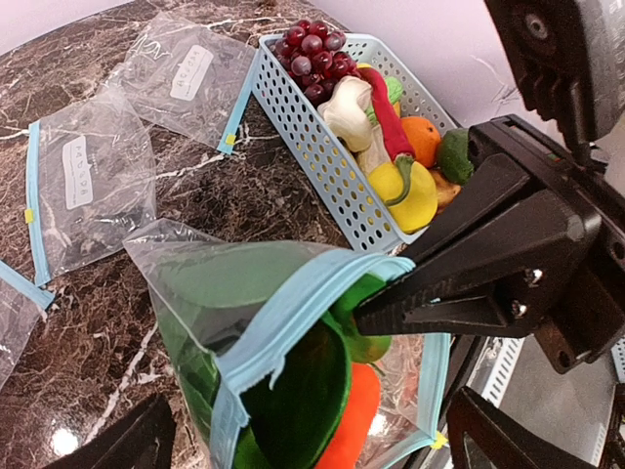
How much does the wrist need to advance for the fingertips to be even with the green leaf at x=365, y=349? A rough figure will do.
About 0.04 metres, forward only.
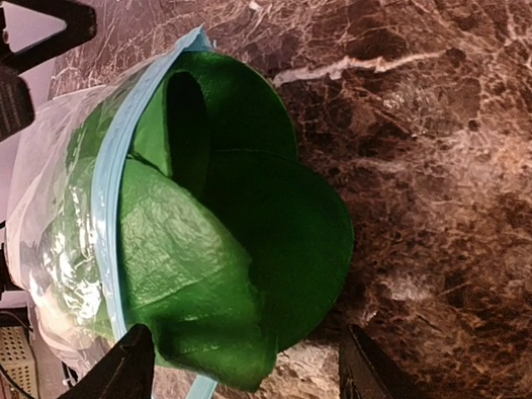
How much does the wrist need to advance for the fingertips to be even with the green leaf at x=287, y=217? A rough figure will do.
About 0.02 metres, forward only.
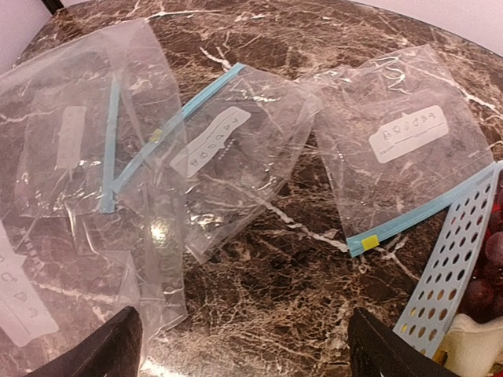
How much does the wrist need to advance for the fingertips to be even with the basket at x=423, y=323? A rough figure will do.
About 0.03 metres, forward only.
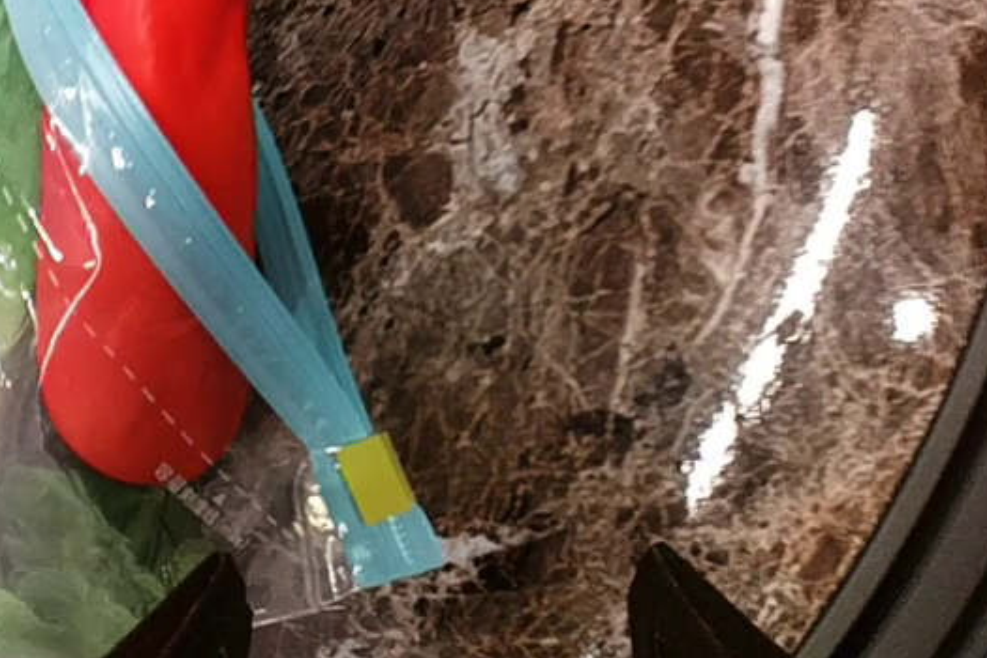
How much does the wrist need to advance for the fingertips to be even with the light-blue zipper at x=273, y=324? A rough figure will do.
About 0.02 metres, forward only.
